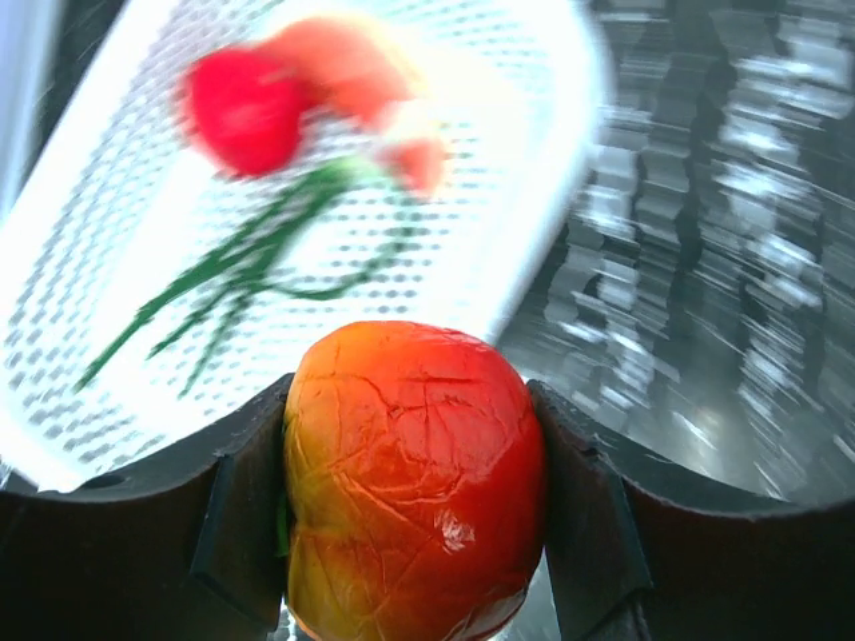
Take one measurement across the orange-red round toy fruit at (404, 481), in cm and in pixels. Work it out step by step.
Real span ≈ 5.6 cm
Endpoints: (286, 481), (545, 481)
Span in pixels = 545 - 286 = 259 px
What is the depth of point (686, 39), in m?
0.36
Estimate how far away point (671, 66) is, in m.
0.36
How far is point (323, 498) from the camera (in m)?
0.10
